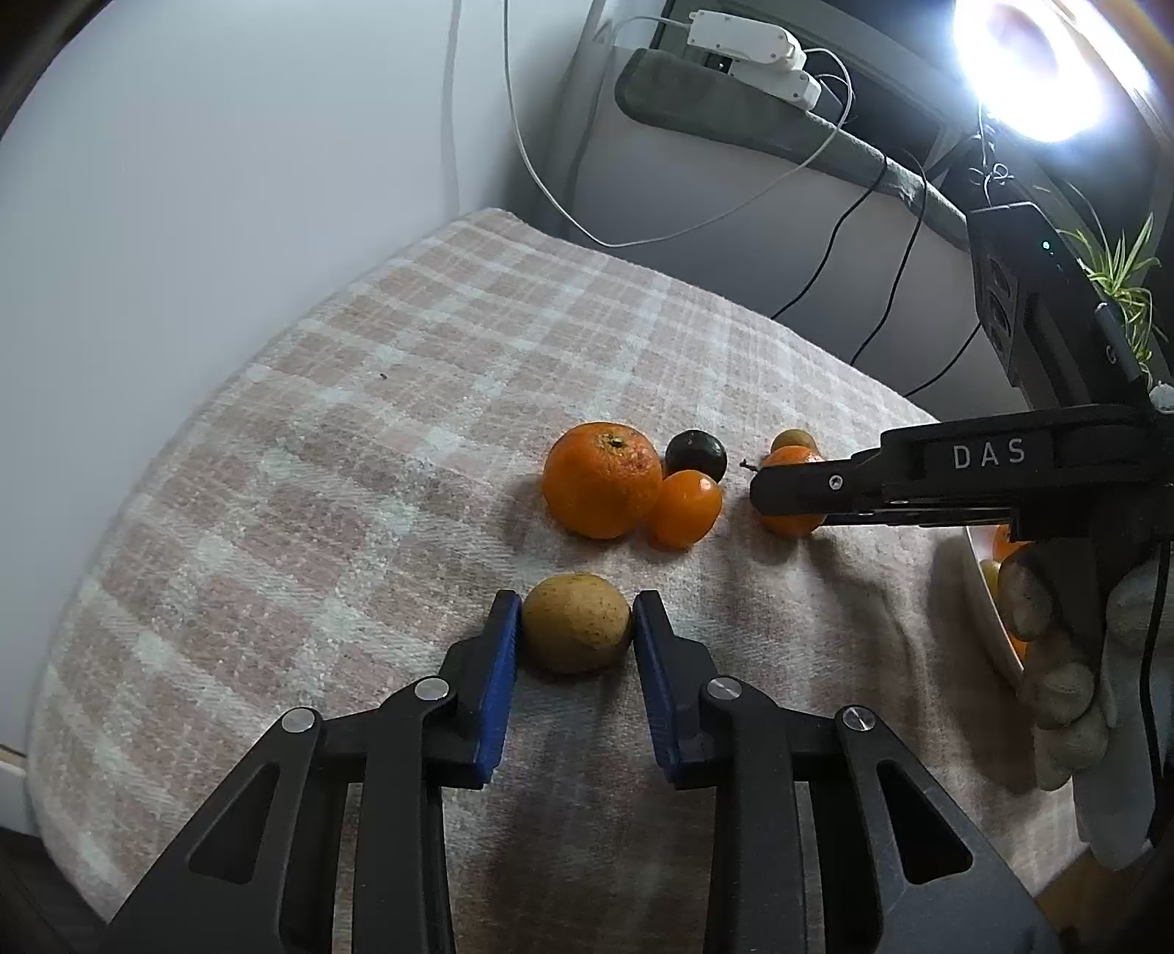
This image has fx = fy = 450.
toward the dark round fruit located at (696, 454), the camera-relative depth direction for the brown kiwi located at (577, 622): farther
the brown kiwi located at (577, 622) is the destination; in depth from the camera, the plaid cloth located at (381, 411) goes closer
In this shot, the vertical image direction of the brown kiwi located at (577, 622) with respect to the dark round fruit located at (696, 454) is down.
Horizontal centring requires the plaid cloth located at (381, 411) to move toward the right.
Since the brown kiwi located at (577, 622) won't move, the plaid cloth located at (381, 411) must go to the right in the image to meet it.
